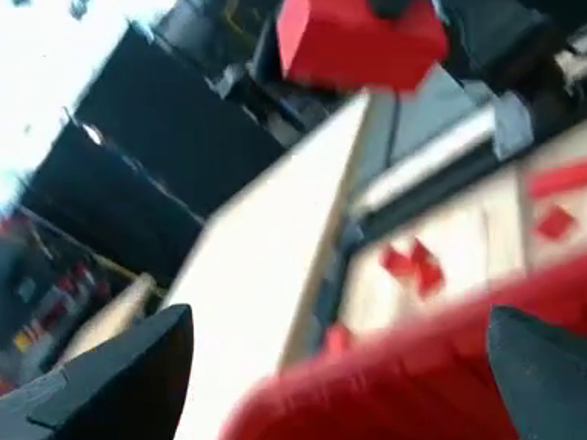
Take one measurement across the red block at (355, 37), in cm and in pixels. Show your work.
Physical size ≈ 6.6 cm
Edge pixels: (280, 15), (435, 61)
Size in pixels = sqrt((435 - 280)^2 + (61 - 15)^2) = 162 px
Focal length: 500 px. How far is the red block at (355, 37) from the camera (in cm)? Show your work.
Depth = focal length * physical size / size in pixels = 500 * 6.6 / 162 = 20.4 cm
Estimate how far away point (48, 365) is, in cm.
258.7
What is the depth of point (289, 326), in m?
0.751
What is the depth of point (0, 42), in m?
3.635
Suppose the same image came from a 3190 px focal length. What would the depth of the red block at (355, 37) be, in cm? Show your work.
Depth = focal length * physical size / size in pixels = 3190 * 6.6 / 162 = 130.0 cm
